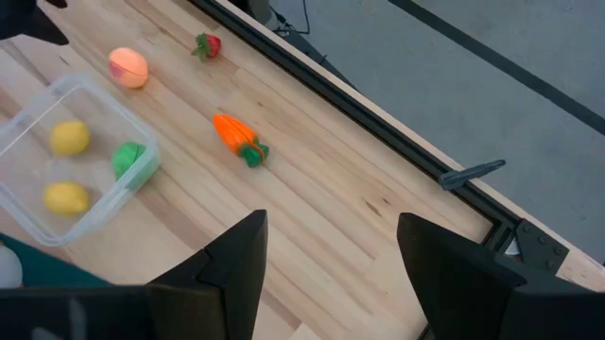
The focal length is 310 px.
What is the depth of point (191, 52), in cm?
47.8
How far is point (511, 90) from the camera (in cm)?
134.3
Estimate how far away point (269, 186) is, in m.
0.41
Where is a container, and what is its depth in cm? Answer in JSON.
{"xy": [82, 109], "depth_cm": 45.5}
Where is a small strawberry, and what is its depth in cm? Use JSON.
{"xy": [209, 42], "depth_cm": 45.0}
